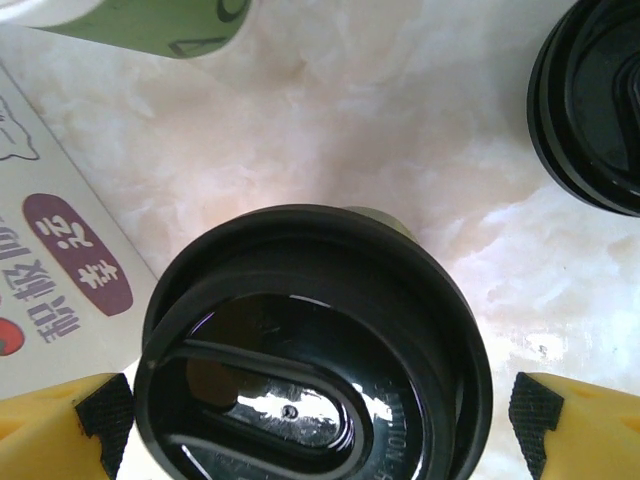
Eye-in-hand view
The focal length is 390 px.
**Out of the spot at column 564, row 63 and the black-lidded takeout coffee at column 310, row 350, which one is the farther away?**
It's the spot at column 564, row 63.

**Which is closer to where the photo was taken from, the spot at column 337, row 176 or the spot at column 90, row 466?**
It's the spot at column 90, row 466.

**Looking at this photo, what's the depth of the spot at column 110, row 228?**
22 cm.

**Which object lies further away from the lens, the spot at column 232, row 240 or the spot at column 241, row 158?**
The spot at column 241, row 158, it's more distant.

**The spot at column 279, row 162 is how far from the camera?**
The spot at column 279, row 162 sits about 20 cm away.

